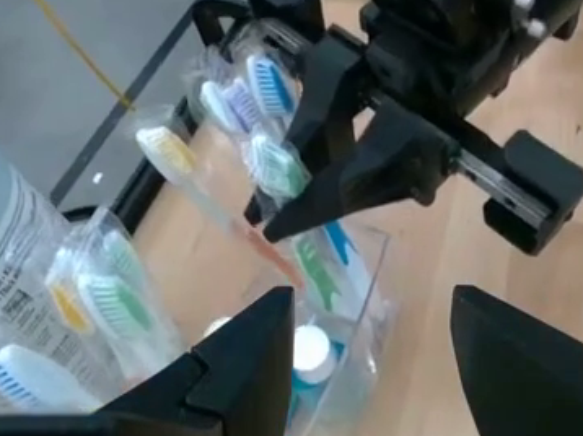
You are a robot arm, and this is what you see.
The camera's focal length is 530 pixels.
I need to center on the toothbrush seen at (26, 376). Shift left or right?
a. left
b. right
a
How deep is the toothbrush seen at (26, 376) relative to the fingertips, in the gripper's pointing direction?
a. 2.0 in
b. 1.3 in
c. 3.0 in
a
